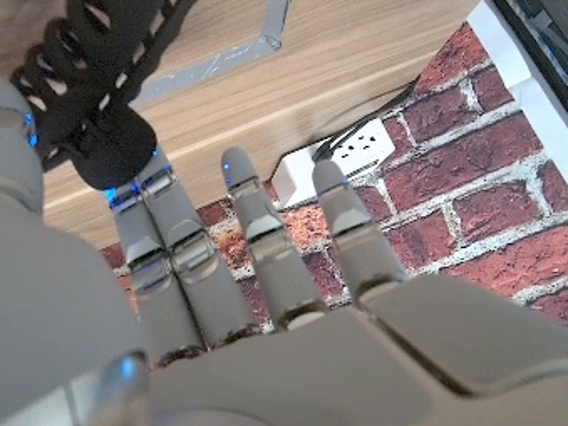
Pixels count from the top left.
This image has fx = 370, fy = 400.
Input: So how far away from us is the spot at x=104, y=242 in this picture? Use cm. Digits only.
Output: 44.3
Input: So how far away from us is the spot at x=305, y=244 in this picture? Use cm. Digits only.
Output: 52.4
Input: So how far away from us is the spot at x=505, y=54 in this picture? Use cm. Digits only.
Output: 61.4
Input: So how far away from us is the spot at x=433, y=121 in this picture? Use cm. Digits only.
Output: 60.0
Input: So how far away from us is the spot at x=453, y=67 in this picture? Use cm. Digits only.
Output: 61.1
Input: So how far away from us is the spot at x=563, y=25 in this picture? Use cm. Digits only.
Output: 158.4
